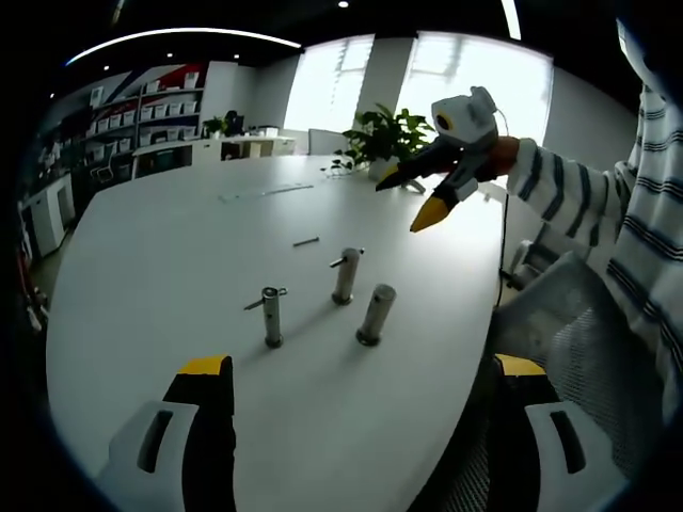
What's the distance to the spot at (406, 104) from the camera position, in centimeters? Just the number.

225.3

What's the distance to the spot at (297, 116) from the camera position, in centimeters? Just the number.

337.3

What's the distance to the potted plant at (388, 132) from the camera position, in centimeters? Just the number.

85.2

